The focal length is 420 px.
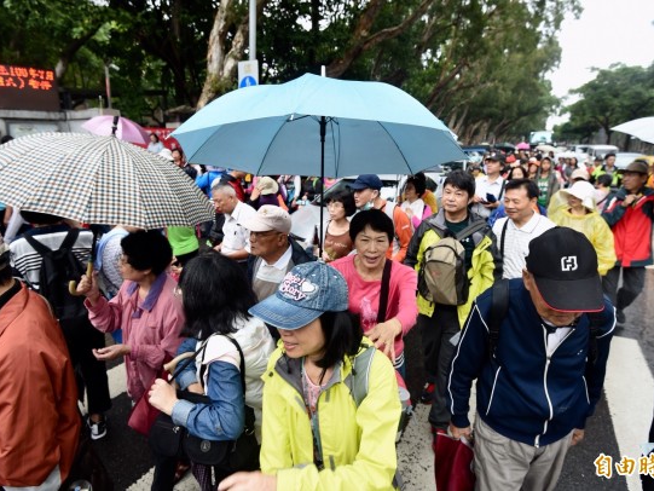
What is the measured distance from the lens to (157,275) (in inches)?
98.6

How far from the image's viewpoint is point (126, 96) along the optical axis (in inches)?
769

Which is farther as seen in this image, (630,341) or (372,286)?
(630,341)

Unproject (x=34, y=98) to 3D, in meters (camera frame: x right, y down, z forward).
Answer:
(-10.64, -5.35, 15.80)

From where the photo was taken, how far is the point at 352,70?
19.1 meters

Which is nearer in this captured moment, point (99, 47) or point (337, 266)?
point (337, 266)

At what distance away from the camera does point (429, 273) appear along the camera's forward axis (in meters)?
3.09

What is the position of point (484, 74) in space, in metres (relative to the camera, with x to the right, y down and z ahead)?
(11.39, -12.37, 30.40)

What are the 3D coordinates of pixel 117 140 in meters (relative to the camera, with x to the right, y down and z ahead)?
(-1.17, -0.58, 2.41)

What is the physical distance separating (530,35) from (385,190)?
52.8 ft

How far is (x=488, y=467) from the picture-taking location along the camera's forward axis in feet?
6.51

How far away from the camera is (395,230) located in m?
4.39

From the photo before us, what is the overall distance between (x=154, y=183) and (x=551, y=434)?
7.42ft

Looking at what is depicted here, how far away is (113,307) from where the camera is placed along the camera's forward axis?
108 inches

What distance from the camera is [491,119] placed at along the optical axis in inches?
2131

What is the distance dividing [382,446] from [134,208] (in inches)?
58.4

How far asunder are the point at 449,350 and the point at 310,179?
27.8 ft

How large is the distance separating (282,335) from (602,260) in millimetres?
3717

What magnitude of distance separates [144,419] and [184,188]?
1.28 meters

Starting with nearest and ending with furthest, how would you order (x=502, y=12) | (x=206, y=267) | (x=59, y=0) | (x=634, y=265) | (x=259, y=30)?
(x=206, y=267)
(x=634, y=265)
(x=59, y=0)
(x=259, y=30)
(x=502, y=12)

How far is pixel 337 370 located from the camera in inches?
59.3

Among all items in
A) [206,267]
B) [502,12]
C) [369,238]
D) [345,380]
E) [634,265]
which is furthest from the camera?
[502,12]
